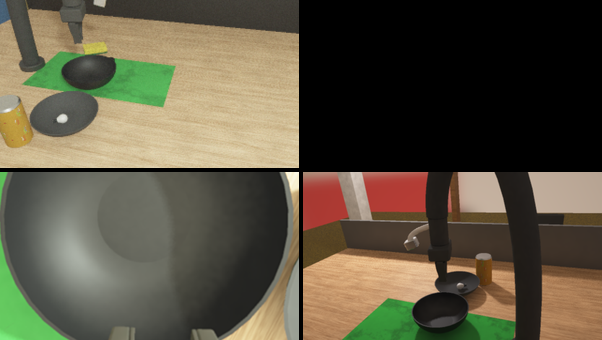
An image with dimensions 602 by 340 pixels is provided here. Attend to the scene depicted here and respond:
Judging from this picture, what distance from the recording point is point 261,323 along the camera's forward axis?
29.7cm

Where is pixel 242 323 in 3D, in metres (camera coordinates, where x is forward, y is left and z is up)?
(0.229, -0.061, -0.045)

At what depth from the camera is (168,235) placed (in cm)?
26.5

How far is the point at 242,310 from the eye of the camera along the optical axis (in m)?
0.23

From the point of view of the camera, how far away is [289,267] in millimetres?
281

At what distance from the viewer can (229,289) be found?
25.0 cm

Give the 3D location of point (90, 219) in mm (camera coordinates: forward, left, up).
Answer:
(259, 45, 28)

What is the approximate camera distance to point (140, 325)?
10.15 inches

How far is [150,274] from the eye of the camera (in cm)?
27.3

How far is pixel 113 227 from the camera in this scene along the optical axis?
26.2cm

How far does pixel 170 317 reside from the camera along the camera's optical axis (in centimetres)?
26.0
